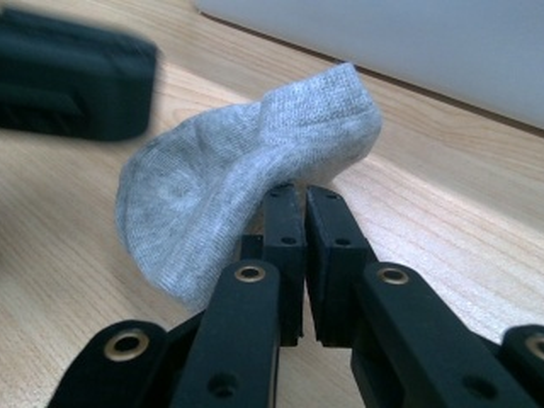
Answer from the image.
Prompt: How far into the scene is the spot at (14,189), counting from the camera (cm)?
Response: It's about 16.5 centimeters away.

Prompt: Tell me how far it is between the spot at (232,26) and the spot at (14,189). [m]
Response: The distance is about 0.147 meters.

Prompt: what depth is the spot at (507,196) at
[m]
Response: I'd estimate 0.133 meters.

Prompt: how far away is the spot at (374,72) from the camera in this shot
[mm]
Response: The camera is 180 millimeters from the spot at (374,72).

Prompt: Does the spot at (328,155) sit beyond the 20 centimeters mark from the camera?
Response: Nope

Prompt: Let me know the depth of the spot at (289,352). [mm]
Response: Close to 111 millimeters.

